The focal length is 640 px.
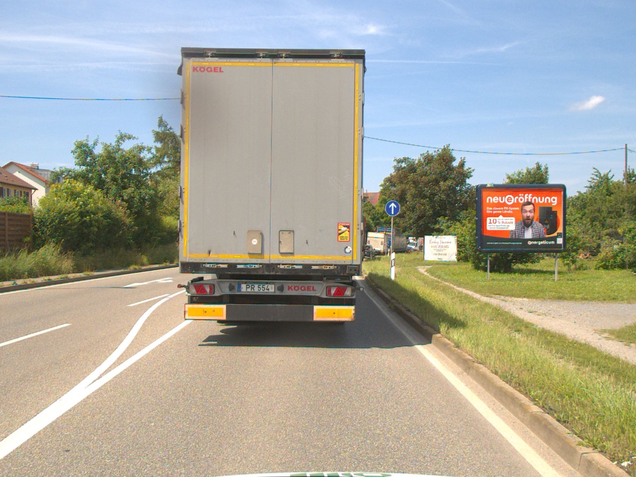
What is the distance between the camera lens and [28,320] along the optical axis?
447 inches

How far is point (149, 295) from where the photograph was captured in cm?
1662

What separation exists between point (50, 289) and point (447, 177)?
127 ft

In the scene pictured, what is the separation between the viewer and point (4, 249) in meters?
20.6

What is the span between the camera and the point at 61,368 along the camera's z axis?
7.47 meters

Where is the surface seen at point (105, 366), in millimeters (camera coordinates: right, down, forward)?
(-2524, 1452, 7606)

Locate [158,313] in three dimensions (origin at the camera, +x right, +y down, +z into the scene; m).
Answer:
(-3.21, 1.43, 12.83)

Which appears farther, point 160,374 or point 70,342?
point 70,342

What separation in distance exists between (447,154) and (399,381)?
46.0 meters

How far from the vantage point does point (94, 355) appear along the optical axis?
833 centimetres

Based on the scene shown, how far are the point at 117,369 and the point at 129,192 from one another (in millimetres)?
24926

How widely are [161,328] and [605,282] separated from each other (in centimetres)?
2144

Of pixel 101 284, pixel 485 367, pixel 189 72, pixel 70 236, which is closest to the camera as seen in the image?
pixel 485 367

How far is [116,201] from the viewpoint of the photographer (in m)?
31.3

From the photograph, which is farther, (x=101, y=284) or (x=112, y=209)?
(x=112, y=209)

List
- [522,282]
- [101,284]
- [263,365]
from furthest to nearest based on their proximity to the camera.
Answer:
[522,282], [101,284], [263,365]

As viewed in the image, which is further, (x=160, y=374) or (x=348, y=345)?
(x=348, y=345)

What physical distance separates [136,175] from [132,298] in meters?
18.5

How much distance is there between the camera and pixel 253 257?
8768 mm

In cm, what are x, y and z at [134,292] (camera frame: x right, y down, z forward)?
(-497, 139, 1734)

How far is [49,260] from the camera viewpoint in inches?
848

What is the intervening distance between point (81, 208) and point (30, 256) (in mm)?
4594

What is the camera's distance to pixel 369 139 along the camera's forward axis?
28.8ft
